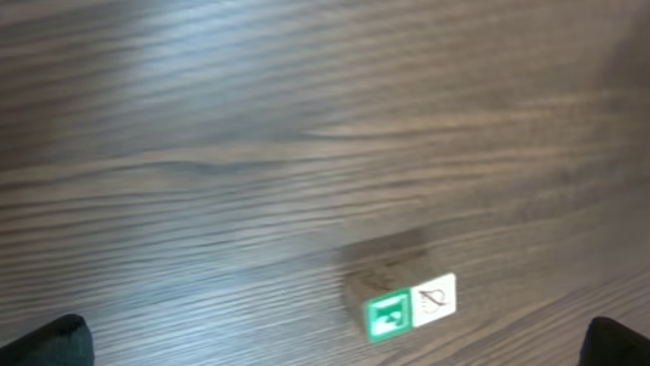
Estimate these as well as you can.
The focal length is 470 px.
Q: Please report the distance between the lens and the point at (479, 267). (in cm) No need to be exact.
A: 33 cm or so.
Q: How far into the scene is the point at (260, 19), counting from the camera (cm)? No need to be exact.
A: Estimated at 23 cm.
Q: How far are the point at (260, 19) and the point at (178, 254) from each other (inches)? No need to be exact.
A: Looks like 5 in.
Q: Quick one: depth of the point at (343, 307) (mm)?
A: I'd estimate 295 mm.
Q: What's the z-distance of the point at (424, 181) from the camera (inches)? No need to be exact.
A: Somewhere near 11 in.
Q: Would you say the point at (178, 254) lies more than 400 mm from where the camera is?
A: Nope.
